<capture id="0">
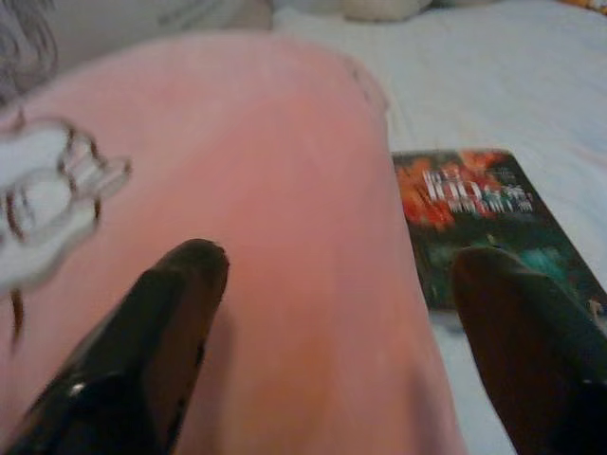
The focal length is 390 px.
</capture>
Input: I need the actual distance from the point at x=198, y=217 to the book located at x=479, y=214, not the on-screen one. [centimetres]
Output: 24.2 cm or so.
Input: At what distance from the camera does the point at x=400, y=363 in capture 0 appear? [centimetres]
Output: I'd estimate 14.1 cm.
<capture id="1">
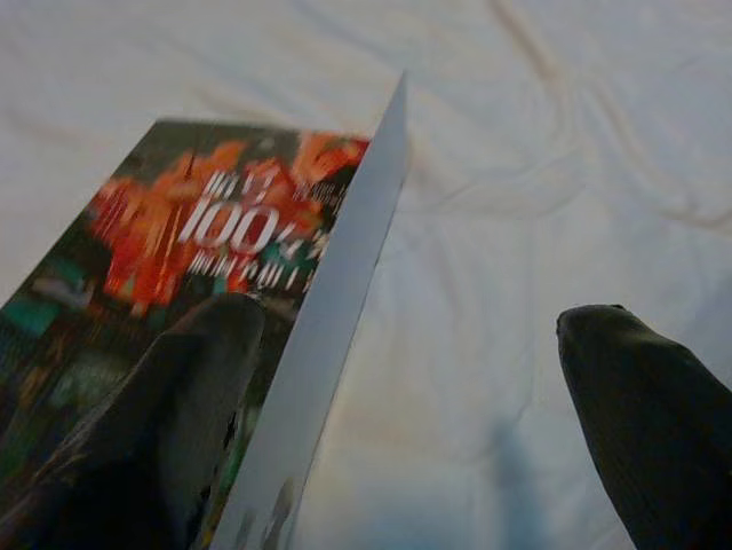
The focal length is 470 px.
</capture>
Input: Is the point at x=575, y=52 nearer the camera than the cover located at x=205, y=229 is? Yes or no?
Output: No.
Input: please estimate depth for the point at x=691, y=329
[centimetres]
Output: 19.6 cm.
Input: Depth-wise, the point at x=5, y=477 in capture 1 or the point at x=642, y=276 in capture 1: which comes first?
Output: The closer one is the point at x=5, y=477 in capture 1.
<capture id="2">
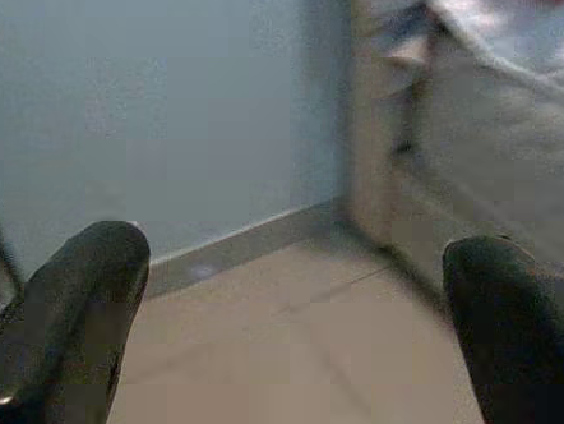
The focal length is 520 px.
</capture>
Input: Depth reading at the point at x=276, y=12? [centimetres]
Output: That's 87.6 cm.
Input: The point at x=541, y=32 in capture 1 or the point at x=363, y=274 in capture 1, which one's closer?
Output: The point at x=363, y=274 in capture 1 is closest.
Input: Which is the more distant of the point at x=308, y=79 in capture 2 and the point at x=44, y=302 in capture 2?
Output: It would be the point at x=308, y=79 in capture 2.
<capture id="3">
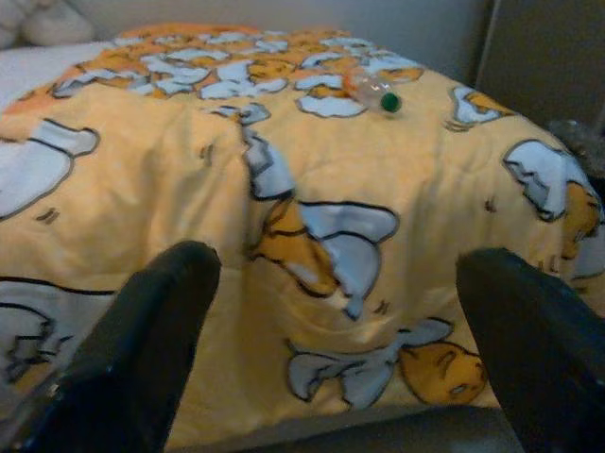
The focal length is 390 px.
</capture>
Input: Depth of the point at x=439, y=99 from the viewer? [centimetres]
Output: 61.3 cm from the camera.
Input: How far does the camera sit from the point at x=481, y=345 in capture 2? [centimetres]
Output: 8.6 cm from the camera.
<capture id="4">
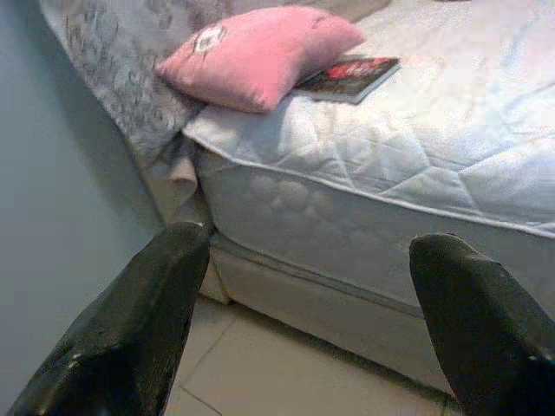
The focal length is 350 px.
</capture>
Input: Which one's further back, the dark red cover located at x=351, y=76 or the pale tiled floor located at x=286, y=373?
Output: Probably the pale tiled floor.
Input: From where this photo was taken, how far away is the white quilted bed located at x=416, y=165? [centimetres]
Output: It's about 46.1 cm away.
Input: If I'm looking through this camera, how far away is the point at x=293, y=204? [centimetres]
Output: It's 60.4 cm away.
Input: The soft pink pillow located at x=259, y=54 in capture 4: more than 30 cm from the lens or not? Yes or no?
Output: Yes.
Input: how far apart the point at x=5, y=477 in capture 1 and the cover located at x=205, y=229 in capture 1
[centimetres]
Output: It's about 10.6 cm.
